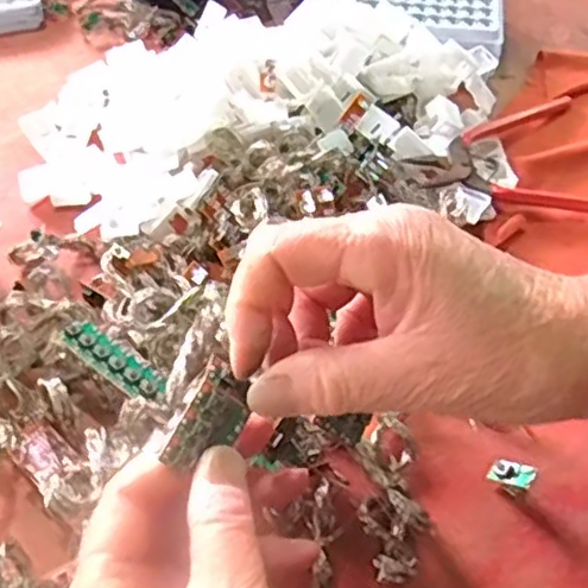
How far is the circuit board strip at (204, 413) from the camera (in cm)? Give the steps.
Opposite edges: (227, 362), (163, 463)
Actual size ~ 4.0 cm
Apparent size = sqrt((227 - 163)**2 + (463 - 362)**2) = 120 px
Focal length ~ 750 px
Depth = focal length * actual size / apparent size = 750 * 4.0 / 120 = 25.0 cm
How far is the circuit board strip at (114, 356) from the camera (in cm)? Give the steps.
Opposite edges: (67, 326), (162, 397)
Actual size ~ 5.4 cm
Apparent size = sqrt((162 - 67)**2 + (397 - 326)**2) = 119 px
Depth = focal length * actual size / apparent size = 750 * 5.4 / 119 = 34.0 cm
